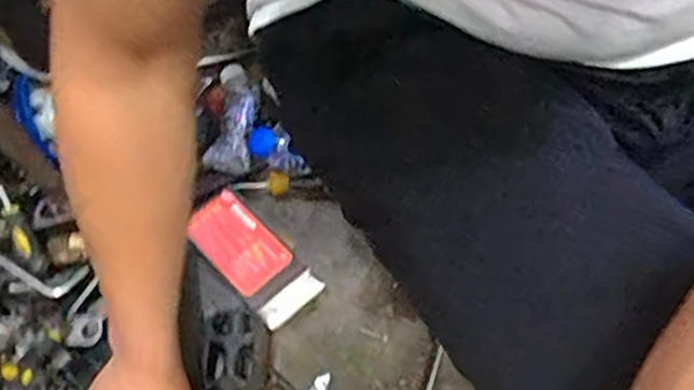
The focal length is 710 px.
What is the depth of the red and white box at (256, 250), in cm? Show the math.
Endpoints: (205, 203), (300, 310)
Actual span ≈ 16.2 cm
Apparent span = √((300 - 205)² + (310 - 203)²) = 143 px
Depth = focal length × actual span / apparent span = 710 × 16.2 / 143 = 80.4 cm
